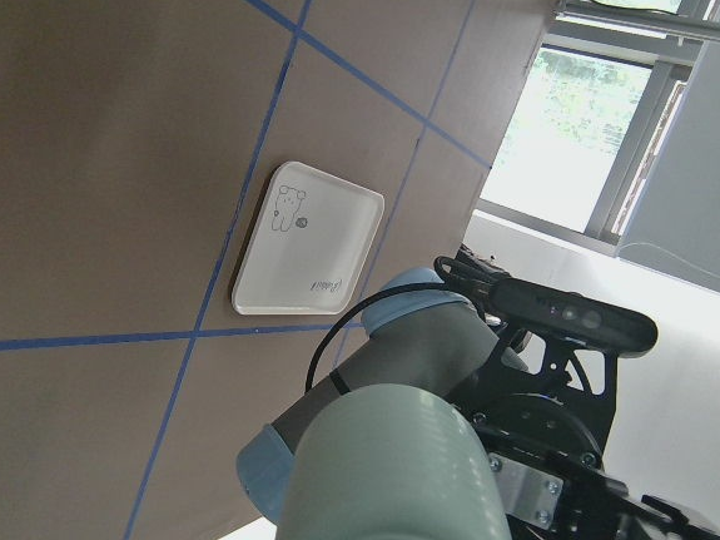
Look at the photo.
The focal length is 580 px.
**distance from the surface at [24, 228] to the surface at [50, 381]? Answer in m.**
0.175 metres.

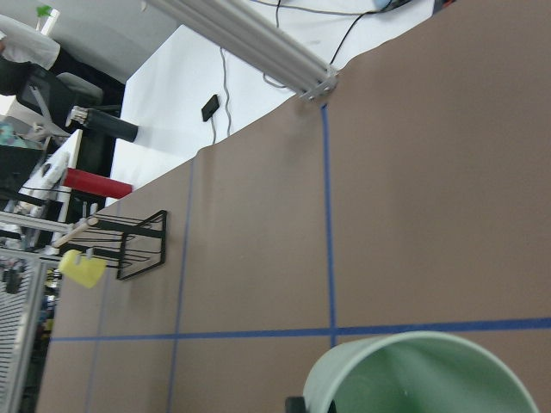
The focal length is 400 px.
**distance from the surface at [257, 271] to the surface at [253, 370]? Answer in m.**
0.158 metres.

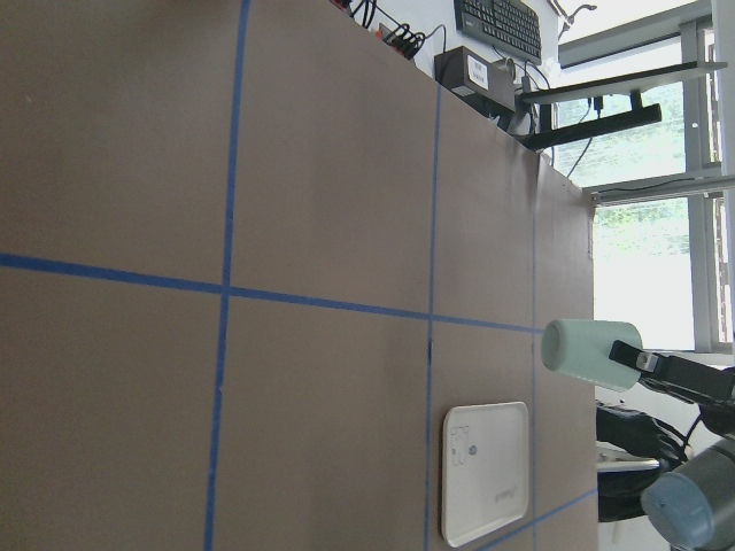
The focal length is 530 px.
**distance from the surface at [145, 180] to the surface at [532, 198]? Answer in m.**
0.903 metres.

